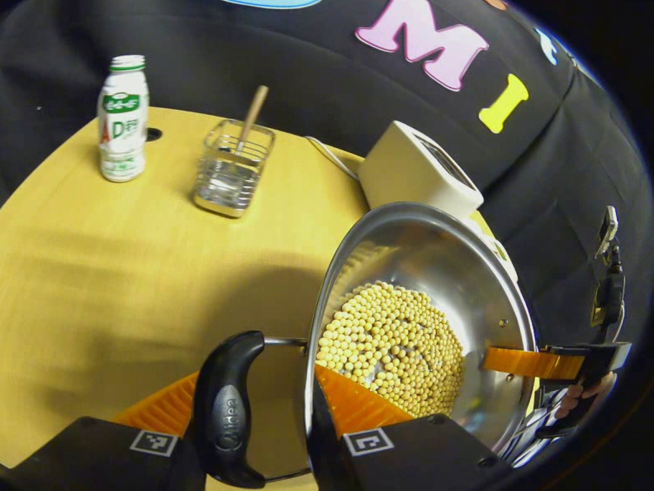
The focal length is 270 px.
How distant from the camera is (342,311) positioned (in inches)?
8.65

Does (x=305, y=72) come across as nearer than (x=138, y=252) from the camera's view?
No

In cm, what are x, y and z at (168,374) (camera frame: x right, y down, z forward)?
(-12.8, 12.8, 17.1)

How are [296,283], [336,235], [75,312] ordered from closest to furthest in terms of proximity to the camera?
[75,312], [296,283], [336,235]

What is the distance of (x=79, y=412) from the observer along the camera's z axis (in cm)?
9.9

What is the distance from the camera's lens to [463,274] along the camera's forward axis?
0.278 meters

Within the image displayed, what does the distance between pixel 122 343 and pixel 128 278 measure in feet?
0.255

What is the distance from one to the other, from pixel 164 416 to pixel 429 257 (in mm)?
269

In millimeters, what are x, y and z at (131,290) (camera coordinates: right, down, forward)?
(-185, 50, 200)

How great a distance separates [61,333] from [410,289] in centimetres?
35.7

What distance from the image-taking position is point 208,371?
92 millimetres

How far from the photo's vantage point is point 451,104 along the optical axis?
60.5 cm

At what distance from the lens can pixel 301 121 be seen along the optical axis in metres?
0.586

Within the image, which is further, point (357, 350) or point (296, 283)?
point (296, 283)

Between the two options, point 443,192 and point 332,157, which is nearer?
point 443,192

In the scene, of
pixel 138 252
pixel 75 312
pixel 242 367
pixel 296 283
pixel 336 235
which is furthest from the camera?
pixel 336 235

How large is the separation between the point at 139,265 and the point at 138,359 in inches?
4.42

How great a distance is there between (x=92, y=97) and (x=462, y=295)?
816mm

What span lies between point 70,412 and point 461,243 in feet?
1.367

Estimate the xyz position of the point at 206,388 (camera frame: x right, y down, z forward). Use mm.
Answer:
(-45, 67, 85)

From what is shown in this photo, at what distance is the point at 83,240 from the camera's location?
7.81 inches

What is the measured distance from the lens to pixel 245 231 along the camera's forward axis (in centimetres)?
31.8

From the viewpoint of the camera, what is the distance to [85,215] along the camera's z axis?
0.215 m
